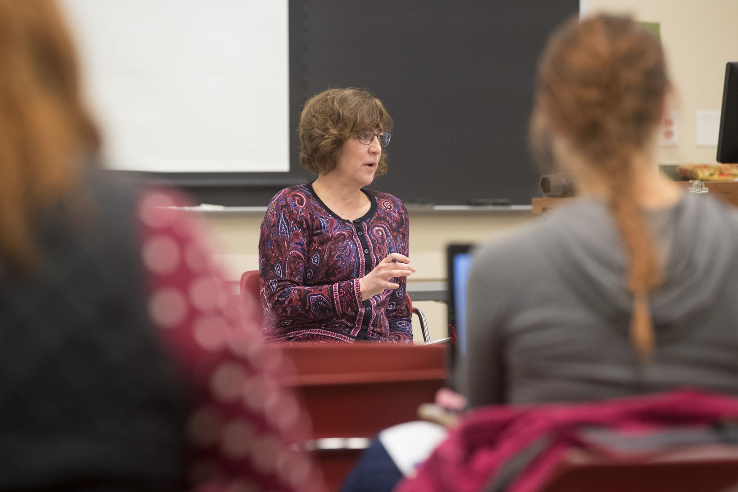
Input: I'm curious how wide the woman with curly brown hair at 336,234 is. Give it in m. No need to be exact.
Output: 0.4 m or so.
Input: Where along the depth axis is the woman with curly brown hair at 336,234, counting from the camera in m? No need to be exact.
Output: Roughly 2.7 m from the viewpoint.
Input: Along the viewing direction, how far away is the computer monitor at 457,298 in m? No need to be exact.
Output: 1.9 m.
